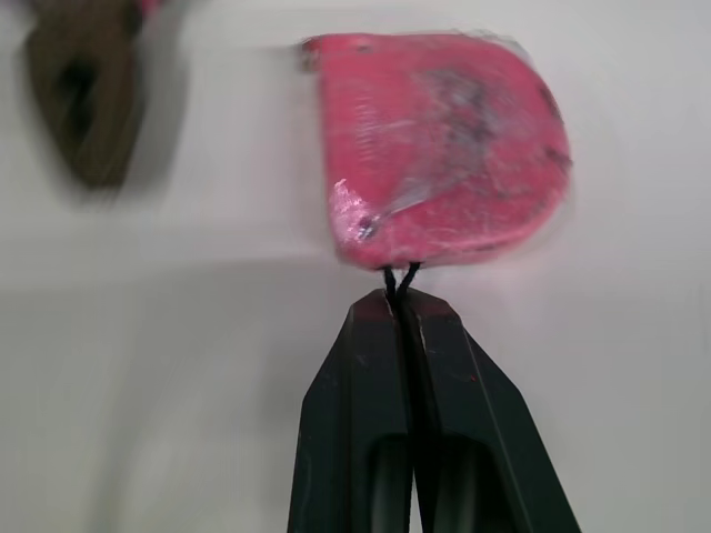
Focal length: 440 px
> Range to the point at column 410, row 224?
9.2 centimetres
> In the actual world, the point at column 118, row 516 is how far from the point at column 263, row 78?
10.9 centimetres
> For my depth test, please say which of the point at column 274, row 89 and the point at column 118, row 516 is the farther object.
the point at column 274, row 89
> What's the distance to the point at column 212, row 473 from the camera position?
9.0 centimetres
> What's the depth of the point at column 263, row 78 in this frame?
11.6 centimetres
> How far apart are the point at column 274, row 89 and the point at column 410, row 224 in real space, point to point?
5.7 centimetres
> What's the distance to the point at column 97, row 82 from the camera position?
9.7 centimetres
